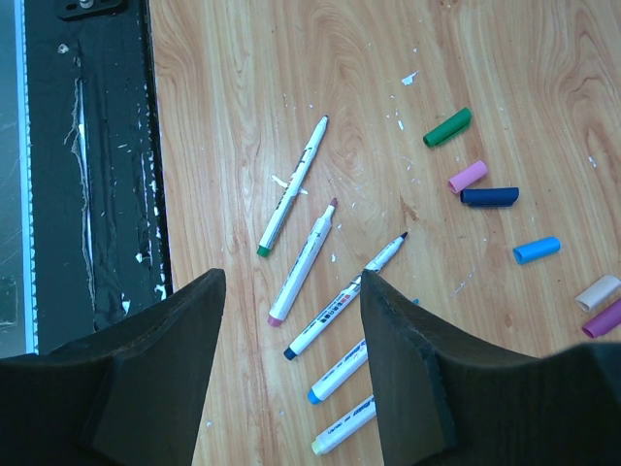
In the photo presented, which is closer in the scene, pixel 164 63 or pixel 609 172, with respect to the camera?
pixel 609 172

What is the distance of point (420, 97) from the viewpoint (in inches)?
12.57

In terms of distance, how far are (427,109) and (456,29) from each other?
0.078 m

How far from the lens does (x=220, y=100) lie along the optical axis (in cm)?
33.9

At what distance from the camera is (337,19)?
1.113 feet

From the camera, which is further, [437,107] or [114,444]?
[437,107]

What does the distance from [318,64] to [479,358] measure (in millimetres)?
319

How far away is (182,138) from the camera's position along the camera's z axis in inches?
13.28

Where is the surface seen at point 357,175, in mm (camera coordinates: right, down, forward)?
(41, -46, 315)

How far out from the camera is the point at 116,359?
0.219 feet

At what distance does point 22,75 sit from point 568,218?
0.505m

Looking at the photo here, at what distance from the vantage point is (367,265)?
29.7 centimetres

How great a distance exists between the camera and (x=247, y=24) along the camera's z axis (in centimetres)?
34.8

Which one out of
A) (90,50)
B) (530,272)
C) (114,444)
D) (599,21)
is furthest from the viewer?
(90,50)

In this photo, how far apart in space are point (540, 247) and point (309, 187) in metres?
0.184

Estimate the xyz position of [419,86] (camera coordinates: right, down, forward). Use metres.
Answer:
(0.096, -0.123, 0.321)

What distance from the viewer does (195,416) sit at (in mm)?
112
